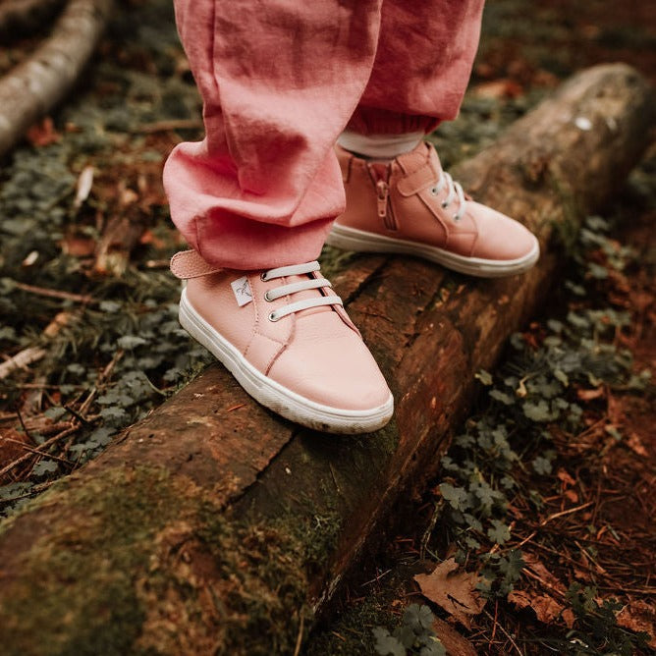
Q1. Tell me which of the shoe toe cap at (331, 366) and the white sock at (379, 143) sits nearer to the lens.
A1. the shoe toe cap

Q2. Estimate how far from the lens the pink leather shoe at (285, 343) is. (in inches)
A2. roughly 22.1in

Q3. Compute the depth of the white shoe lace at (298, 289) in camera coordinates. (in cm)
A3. roughly 57.5cm

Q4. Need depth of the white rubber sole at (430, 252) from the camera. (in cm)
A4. roughly 70.1cm

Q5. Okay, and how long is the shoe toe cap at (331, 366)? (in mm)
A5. roughly 71mm

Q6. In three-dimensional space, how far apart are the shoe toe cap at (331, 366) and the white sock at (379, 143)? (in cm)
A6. roughly 20.2cm

